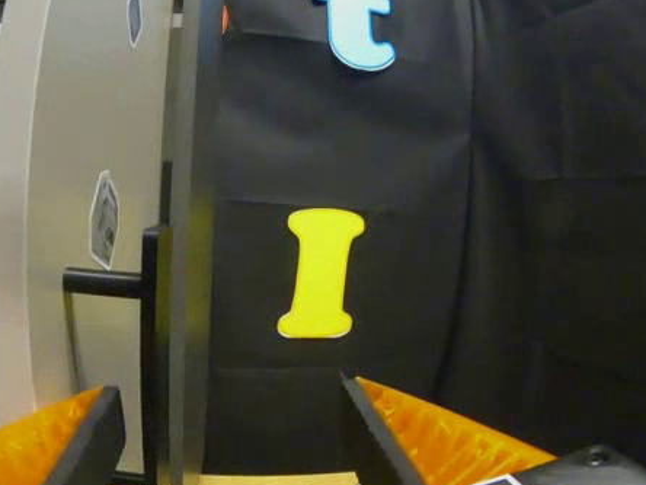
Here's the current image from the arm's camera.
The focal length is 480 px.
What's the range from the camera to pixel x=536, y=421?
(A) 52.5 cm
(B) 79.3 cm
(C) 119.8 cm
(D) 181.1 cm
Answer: B
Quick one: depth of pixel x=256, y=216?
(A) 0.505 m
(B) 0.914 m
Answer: B
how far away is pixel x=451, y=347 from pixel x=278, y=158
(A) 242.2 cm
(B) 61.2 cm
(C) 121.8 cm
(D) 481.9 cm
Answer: B
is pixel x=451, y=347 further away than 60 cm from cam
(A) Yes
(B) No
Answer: A
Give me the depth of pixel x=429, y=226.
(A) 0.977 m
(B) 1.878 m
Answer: A
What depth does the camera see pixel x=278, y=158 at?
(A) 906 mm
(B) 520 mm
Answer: A
